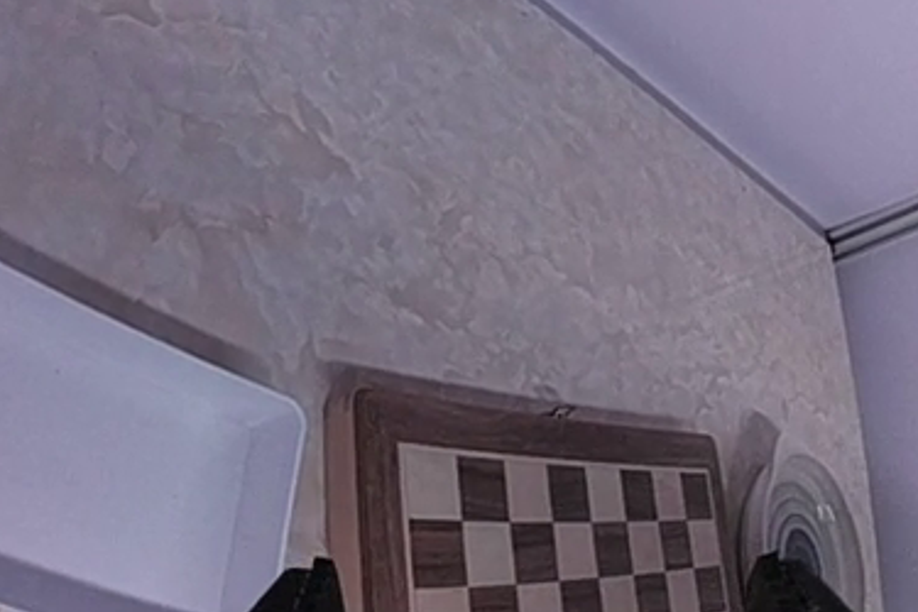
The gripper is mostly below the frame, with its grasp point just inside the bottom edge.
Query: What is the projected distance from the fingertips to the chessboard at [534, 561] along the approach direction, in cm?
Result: The chessboard at [534, 561] lies ahead of the gripper tips, along the gripper axis, by 20.0 cm.
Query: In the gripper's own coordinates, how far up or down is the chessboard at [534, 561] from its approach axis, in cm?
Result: The gripper's vertical error to the chessboard at [534, 561], expressed in its own frame, is 24.3 cm down.
